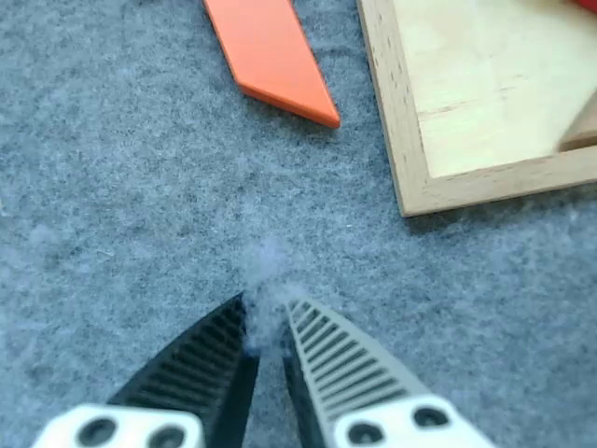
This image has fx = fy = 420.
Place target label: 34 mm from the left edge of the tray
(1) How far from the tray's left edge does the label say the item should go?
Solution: 34 mm
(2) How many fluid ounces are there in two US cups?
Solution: 16 fluid ounces
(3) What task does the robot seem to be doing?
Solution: placing shaped pieces into a wooden tray
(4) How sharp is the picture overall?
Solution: fairly clear, slightly soft in places
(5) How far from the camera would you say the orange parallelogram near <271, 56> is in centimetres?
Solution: 12.8 centimetres
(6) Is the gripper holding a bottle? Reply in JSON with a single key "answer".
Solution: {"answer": "no"}
